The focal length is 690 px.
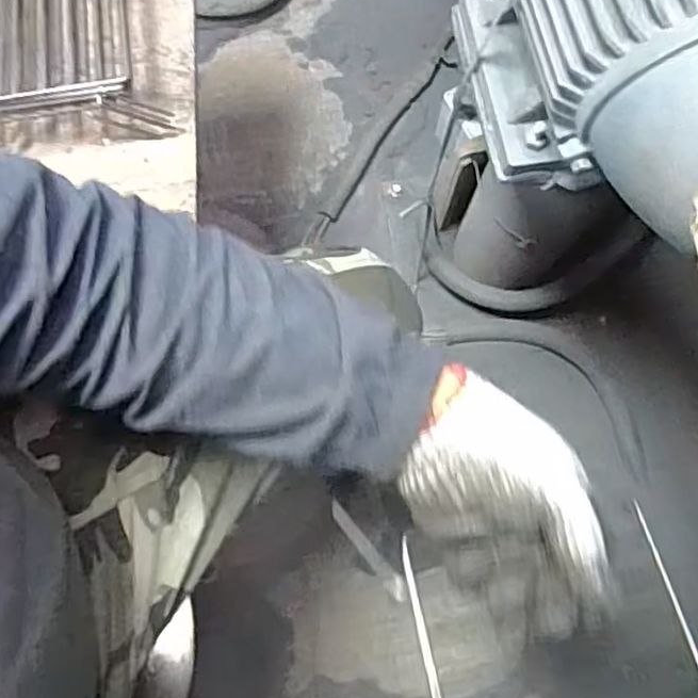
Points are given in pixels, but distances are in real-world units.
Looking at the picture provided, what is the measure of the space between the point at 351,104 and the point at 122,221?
2.743 ft

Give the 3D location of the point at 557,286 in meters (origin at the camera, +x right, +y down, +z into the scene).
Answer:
(0.278, -0.092, 0.914)

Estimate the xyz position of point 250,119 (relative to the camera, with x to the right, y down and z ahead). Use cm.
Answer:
(-16.4, -38.8, 109.5)

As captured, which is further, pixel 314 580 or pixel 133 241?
pixel 314 580

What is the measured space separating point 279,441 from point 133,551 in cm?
15.6

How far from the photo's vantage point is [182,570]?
1.700 ft

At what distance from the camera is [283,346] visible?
0.372 m

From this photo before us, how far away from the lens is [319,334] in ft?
1.230

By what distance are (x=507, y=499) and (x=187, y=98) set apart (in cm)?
39.0

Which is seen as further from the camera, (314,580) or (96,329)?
(314,580)

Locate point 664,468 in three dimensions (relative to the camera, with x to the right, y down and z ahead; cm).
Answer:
(41.7, 14.4, 95.7)

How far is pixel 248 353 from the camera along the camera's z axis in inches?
14.56

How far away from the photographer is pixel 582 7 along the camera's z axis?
409 mm

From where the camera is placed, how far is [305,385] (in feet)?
1.245

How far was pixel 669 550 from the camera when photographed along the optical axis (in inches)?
37.29

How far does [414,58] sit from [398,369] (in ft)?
2.865

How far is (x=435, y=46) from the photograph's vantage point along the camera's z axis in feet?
3.555

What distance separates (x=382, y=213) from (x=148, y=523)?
0.671 m

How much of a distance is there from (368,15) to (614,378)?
2.381 ft

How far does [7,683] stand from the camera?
0.338 m
